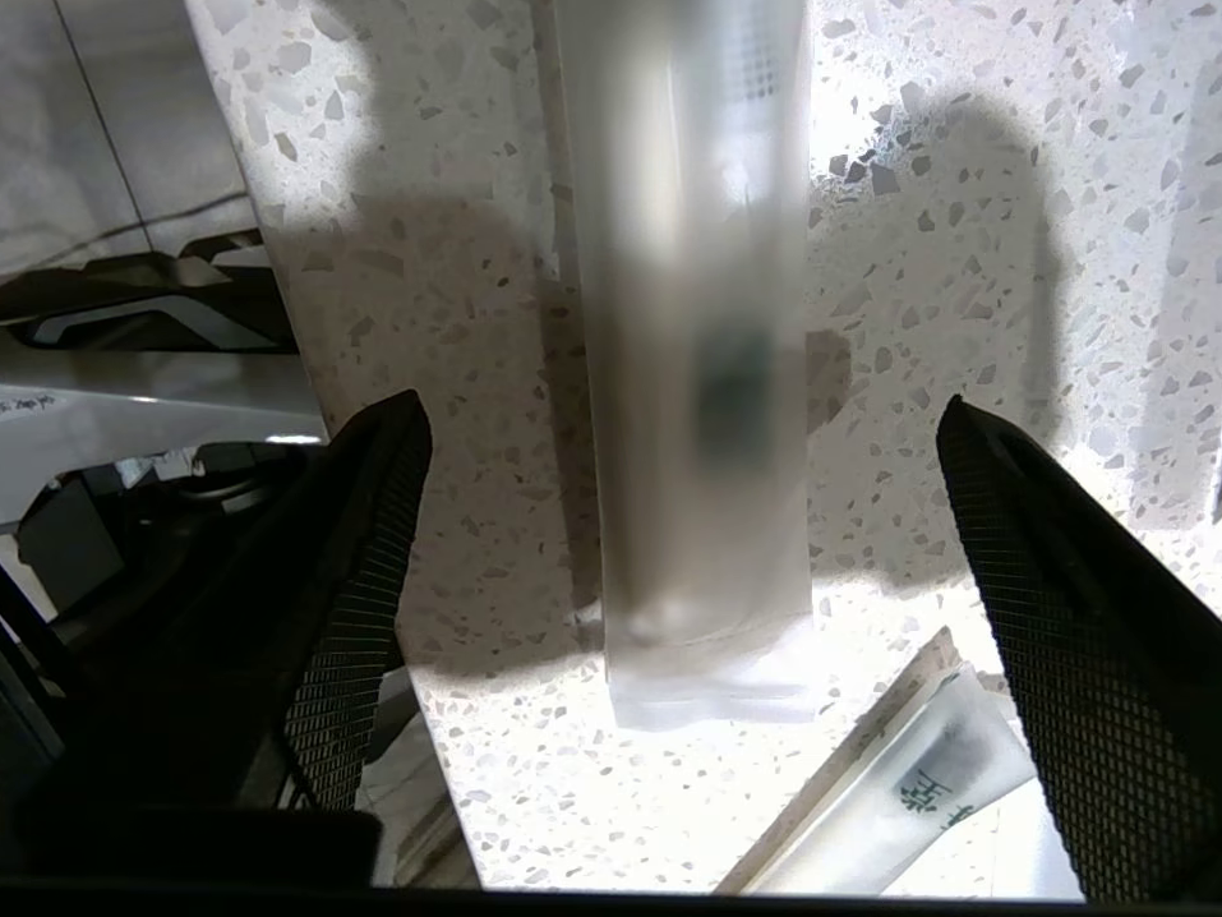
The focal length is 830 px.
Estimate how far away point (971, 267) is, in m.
0.140
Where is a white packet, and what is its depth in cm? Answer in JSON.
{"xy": [683, 65], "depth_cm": 11.9}
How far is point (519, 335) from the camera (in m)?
0.136
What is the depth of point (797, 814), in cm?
19.4
